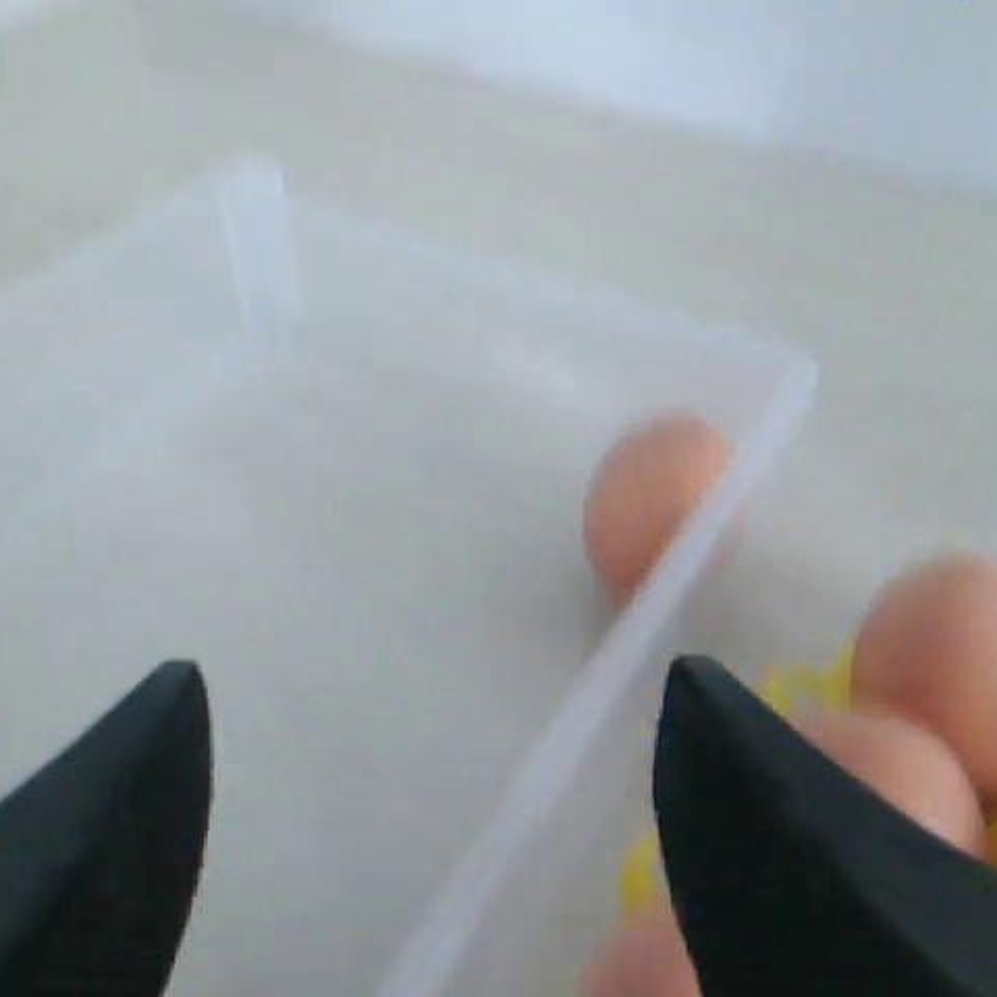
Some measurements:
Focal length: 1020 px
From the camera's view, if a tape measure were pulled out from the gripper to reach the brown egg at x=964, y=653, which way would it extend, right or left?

right

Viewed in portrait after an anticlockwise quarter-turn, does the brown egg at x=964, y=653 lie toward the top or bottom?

top

